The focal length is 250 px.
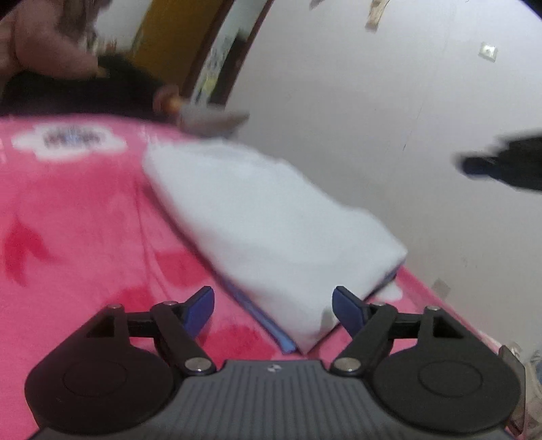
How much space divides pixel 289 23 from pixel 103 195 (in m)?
1.631

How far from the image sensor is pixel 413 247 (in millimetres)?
965

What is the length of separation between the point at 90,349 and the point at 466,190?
1132mm

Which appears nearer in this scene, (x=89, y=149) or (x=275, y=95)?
(x=89, y=149)

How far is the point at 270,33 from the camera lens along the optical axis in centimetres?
129.6

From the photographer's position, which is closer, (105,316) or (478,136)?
(105,316)

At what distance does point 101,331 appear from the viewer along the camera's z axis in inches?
2.88

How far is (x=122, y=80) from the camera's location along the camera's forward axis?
1.732 feet

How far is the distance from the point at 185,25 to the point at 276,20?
855 mm

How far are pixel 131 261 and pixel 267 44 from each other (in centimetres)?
170.7

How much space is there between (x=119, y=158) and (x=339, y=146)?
1.018 metres

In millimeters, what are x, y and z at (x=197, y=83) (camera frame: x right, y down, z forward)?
(-764, -1509, 2146)

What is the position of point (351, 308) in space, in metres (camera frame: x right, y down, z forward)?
(0.039, 0.038, 0.118)

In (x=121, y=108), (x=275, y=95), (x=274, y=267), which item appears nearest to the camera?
(x=274, y=267)

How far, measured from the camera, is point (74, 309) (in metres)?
0.117

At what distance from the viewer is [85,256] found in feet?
0.514

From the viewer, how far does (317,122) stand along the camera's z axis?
46.79 inches

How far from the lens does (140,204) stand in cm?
25.0

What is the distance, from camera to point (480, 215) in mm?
760

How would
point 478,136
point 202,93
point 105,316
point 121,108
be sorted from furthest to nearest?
1. point 202,93
2. point 478,136
3. point 121,108
4. point 105,316

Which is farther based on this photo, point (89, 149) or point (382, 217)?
point (382, 217)

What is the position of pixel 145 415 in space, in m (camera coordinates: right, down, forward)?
(-0.028, 0.039, 0.039)

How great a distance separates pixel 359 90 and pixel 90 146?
113.5cm
